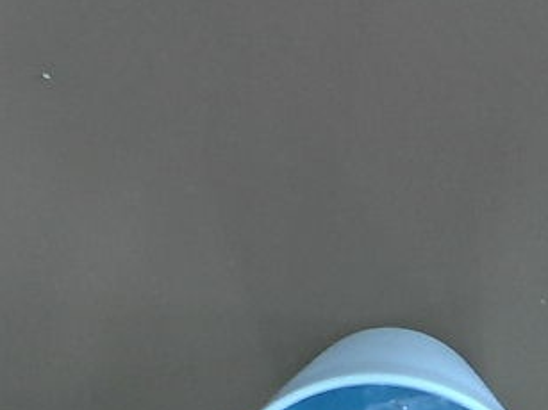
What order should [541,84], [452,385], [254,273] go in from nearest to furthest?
[452,385] → [541,84] → [254,273]

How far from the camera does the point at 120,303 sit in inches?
10.25

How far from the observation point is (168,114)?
25.2 cm

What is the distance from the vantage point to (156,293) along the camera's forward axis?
0.258m

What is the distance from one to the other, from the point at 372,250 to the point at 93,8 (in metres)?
0.113

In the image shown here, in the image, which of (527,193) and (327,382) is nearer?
(327,382)

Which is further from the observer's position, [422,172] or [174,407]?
[174,407]

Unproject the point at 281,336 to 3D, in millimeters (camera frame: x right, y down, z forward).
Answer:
(2, 39, 252)

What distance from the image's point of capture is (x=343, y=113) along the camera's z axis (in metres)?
0.242

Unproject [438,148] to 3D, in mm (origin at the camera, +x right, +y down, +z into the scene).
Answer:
(48, -16, 238)

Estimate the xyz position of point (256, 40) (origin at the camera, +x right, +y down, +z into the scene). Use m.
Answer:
(-0.005, -0.049, 0.244)

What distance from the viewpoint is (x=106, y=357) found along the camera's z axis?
263 mm

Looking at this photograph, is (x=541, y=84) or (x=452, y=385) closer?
(x=452, y=385)

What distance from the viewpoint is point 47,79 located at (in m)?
0.257

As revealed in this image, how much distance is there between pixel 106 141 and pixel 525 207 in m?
0.127

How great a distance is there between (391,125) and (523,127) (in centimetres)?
3.8

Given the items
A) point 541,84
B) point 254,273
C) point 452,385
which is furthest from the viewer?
point 254,273

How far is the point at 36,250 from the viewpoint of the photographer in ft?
0.864

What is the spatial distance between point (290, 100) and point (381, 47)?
0.031m

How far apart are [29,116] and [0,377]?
0.083m

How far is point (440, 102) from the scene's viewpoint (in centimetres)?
23.7

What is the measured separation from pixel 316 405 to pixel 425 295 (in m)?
0.045

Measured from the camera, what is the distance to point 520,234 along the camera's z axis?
0.237 meters
